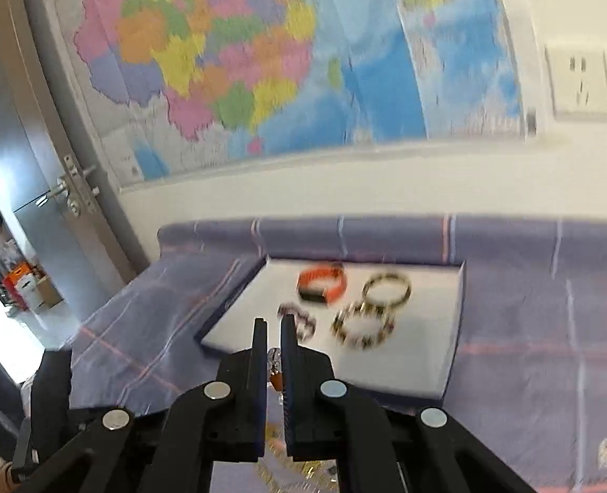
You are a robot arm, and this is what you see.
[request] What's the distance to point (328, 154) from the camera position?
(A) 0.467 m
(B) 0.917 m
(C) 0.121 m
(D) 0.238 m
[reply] A
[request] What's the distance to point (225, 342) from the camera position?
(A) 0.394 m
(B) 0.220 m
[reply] A
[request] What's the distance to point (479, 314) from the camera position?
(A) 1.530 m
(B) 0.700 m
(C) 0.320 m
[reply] C
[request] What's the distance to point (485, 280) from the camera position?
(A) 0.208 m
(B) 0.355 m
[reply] B
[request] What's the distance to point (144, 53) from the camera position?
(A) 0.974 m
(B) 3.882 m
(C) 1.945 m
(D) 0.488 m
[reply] D
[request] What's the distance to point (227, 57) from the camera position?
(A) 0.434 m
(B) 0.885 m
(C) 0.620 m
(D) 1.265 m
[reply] A
